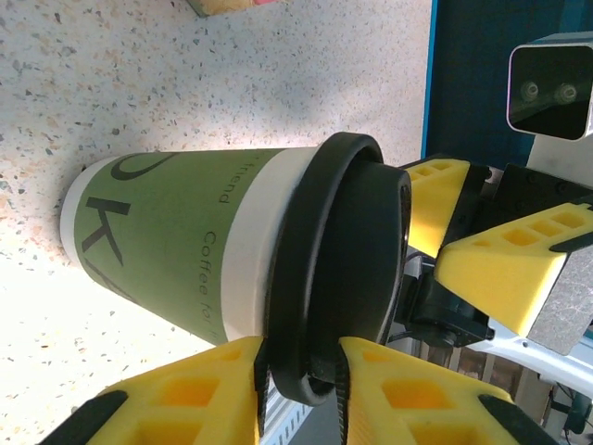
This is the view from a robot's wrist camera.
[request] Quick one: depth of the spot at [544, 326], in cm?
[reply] 13.3 centimetres.
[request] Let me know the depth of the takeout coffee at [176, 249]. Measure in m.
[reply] The takeout coffee at [176, 249] sits about 0.106 metres away.
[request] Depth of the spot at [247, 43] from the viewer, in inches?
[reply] I'd estimate 9.2 inches.
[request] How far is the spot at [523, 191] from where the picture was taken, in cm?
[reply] The camera is 18.7 centimetres from the spot at [523, 191].
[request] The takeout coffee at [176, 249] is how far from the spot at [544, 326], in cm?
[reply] Roughly 13.4 centimetres in a straight line.
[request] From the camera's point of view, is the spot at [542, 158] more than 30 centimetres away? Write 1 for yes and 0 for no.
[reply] 0
